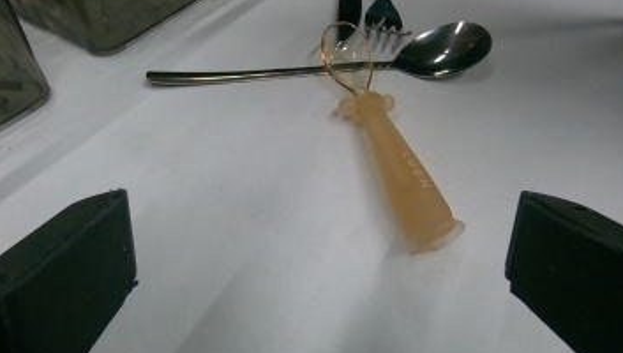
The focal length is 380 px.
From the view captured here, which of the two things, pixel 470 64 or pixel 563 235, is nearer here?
pixel 563 235

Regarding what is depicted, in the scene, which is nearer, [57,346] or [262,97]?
[57,346]

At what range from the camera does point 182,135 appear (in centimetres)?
16.4

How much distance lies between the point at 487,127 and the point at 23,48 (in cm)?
21.2

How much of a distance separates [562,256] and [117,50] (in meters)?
0.205

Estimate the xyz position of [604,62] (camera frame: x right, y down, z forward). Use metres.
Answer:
(0.183, -0.071, 0.252)

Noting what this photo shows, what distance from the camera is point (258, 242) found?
0.137m

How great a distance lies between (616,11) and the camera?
0.994ft

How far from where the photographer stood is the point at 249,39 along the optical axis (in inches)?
8.48

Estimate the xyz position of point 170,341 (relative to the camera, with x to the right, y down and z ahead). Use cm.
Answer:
(-4.3, 5.0, 11.2)

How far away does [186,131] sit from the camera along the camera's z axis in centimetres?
16.5

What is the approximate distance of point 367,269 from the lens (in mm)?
137

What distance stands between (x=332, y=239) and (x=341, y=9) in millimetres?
164

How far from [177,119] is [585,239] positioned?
0.152 metres

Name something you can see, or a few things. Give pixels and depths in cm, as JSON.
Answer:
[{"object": "spoon", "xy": [442, 50], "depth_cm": 21.0}, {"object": "peach-handled whisk", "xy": [401, 173], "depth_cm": 15.0}, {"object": "fork", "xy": [385, 7], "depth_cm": 25.0}]

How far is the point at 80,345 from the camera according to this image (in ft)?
0.210

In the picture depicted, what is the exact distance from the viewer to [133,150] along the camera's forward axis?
0.155 m

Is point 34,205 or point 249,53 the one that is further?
point 249,53
